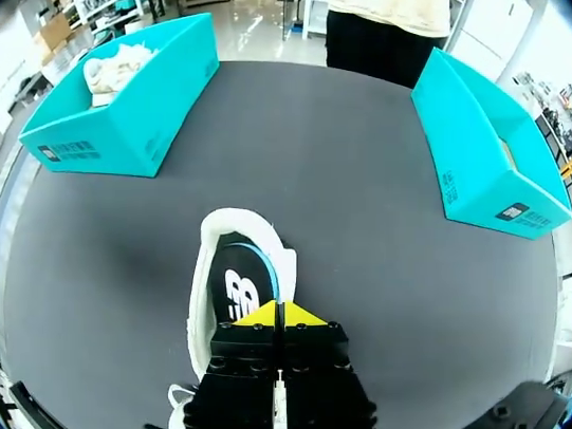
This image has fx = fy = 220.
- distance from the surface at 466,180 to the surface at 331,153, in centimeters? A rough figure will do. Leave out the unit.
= 20
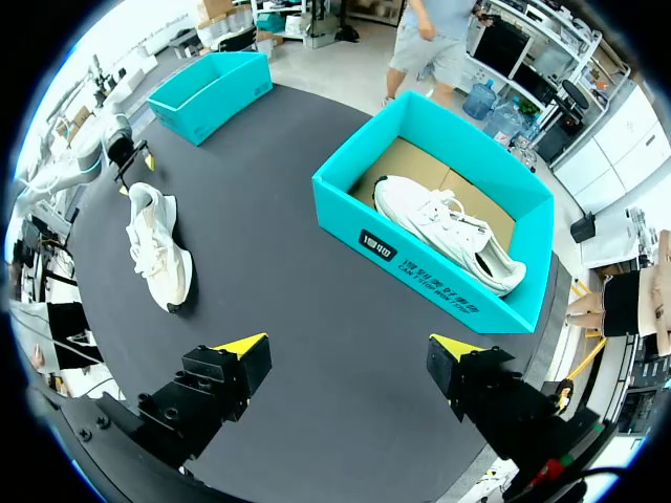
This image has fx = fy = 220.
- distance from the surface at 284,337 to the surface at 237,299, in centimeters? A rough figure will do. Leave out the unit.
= 11
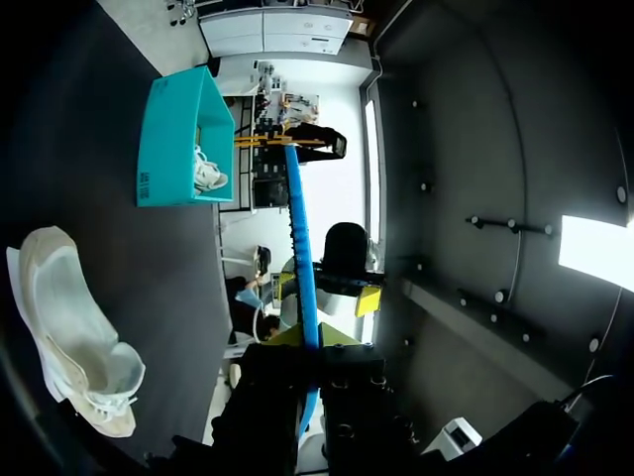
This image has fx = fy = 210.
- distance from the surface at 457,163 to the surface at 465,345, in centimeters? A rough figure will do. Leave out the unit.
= 240
